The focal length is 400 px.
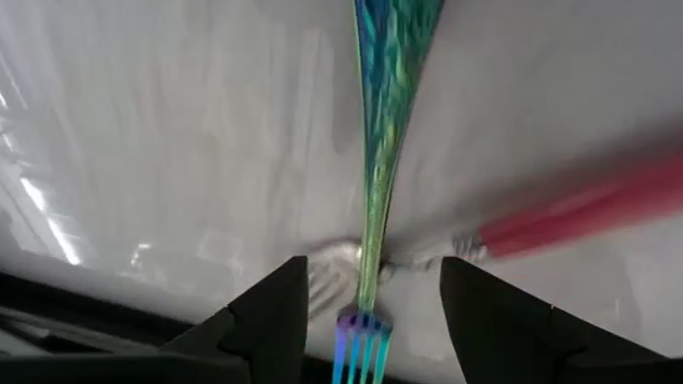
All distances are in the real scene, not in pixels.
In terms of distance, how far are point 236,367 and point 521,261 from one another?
0.126 metres

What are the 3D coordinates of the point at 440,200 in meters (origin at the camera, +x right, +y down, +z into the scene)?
(0.033, 0.003, 0.136)

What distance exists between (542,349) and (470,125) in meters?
0.068

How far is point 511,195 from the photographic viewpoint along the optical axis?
0.125 m

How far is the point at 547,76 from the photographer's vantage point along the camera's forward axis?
99 millimetres

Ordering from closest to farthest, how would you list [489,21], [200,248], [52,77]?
1. [489,21]
2. [52,77]
3. [200,248]

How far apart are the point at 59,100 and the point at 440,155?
0.142 m

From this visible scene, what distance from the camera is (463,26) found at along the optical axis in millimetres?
95

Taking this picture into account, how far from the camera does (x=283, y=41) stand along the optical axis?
0.363 ft

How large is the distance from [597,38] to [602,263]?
0.085 m

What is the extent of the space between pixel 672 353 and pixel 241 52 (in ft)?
0.670

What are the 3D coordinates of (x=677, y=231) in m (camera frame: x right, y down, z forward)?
(0.102, 0.012, 0.122)

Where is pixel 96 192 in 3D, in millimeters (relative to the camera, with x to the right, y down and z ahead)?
(-118, 0, 191)

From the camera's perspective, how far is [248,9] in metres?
0.106

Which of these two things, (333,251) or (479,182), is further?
(333,251)

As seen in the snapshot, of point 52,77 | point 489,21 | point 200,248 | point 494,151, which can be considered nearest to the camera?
point 489,21

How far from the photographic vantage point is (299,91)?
0.121 m

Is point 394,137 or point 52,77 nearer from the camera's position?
point 394,137

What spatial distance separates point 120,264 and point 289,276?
19.0 cm

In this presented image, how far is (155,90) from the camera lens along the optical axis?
136 mm

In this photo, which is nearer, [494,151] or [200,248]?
[494,151]

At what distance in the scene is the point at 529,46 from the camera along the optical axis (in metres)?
0.095

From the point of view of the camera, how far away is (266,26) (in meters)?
0.109
